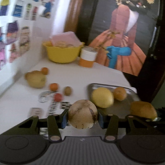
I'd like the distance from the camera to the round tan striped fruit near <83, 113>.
The round tan striped fruit near <83, 113> sits 12.3 cm from the camera.
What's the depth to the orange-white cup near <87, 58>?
The orange-white cup near <87, 58> appears at a camera distance of 46.0 cm.
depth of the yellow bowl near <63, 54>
Looking through the camera, the yellow bowl near <63, 54> is about 41.2 cm away.
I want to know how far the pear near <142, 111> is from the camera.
The distance from the camera to the pear near <142, 111> is 14.1 cm.
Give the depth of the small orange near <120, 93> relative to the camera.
The distance from the camera to the small orange near <120, 93> comes out to 28.9 cm.
